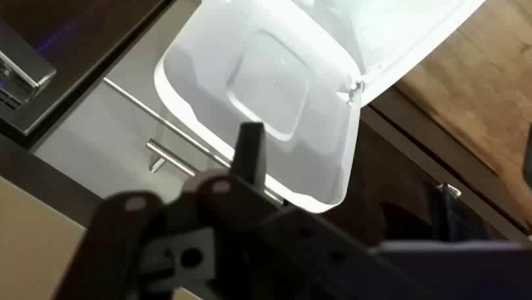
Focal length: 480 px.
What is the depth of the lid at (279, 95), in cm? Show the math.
Actual span ≈ 27.0 cm
Edges: (186, 23), (352, 152)
Apparent span = √((352 − 186)² + (152 − 23)²) = 210 px
Distance from the camera = focal length × actual span / apparent span = 480 × 27.0 / 210 = 61.7 cm
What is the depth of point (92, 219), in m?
0.11
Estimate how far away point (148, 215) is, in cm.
10.6
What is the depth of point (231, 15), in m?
0.66
